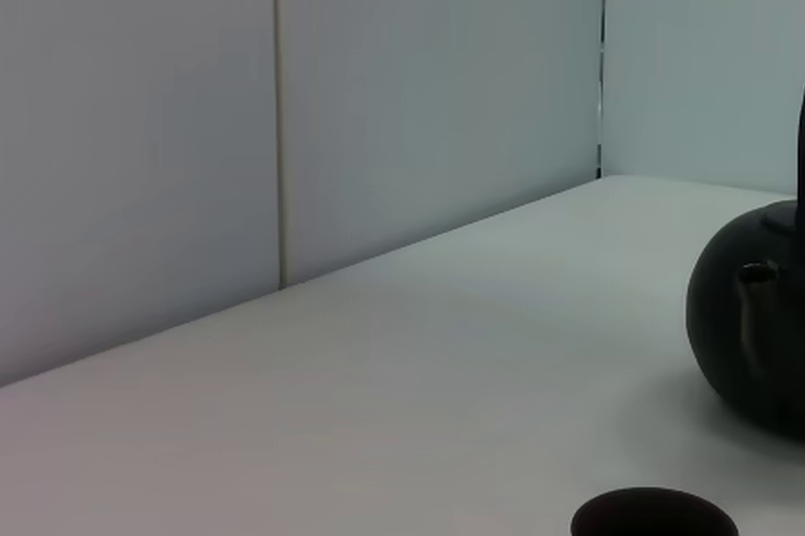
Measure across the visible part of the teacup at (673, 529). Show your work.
Real size ~ 4.9 cm
Edges: (571, 529), (737, 529)
Apparent size = 737 - 571 = 166 px
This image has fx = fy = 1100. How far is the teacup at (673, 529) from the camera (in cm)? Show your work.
Depth = focal length * real size / apparent size = 1100 * 4.9 / 166 = 32.5 cm
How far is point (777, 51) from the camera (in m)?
0.927
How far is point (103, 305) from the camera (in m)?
0.557
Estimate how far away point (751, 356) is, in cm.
41.9
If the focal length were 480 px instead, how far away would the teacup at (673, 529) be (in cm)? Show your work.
Depth = focal length * real size / apparent size = 480 * 4.9 / 166 = 14.2 cm
